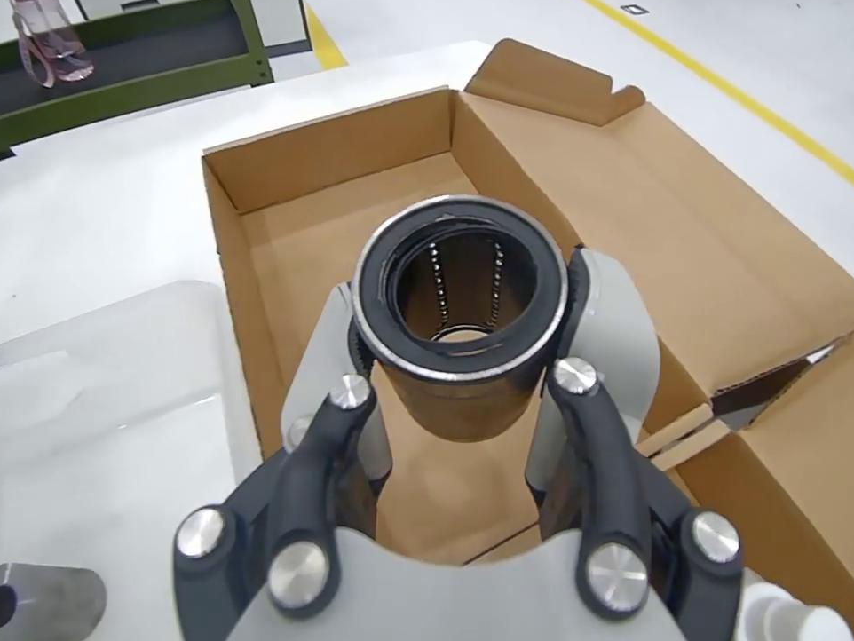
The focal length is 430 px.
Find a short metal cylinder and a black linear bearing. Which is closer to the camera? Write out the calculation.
Short metal cylinder: pixel (35, 605), depth ≈ 17.2 cm
Black linear bearing: pixel (456, 383), depth ≈ 9.6 cm
Depths: 9.6 < 17.2
Answer: black linear bearing
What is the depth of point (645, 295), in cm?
25.7
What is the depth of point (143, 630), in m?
0.209
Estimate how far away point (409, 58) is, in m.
0.532
